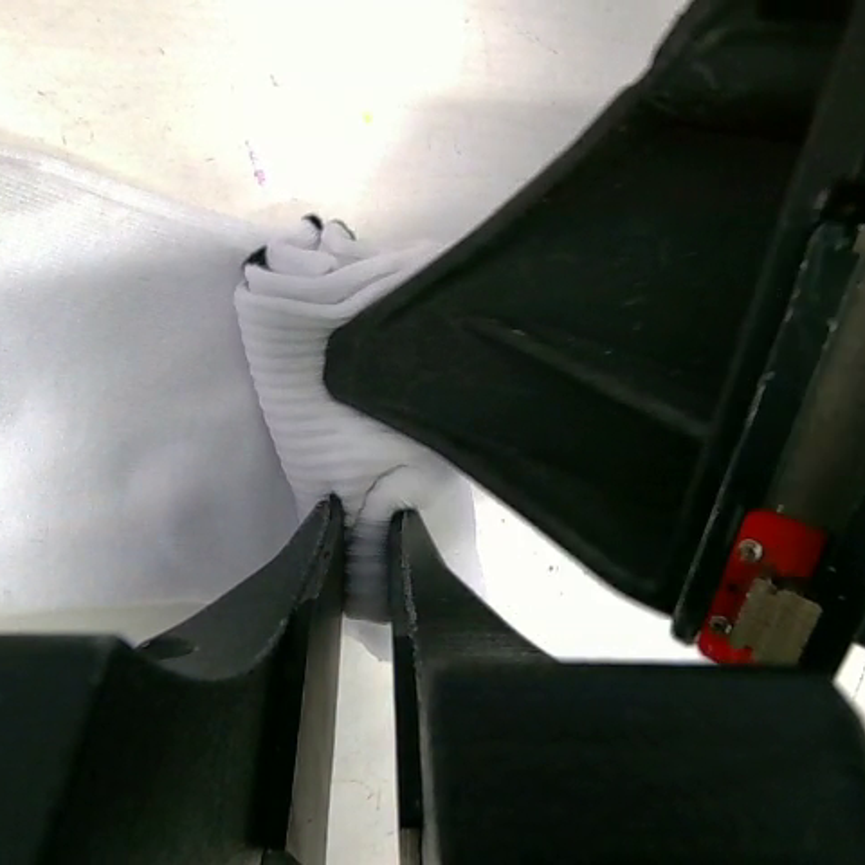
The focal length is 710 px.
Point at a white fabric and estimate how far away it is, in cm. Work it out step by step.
Pixel: (47, 442)
Edges: (61, 164), (61, 608)
Apparent span = 608 - 164 = 444 px
Physical span ≈ 8.6 cm
Distance from the camera = focal length × physical span / apparent span = 710 × 8.6 / 444 = 13.8 cm
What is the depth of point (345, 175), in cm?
16.4
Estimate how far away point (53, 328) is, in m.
0.134
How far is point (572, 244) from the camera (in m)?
0.102
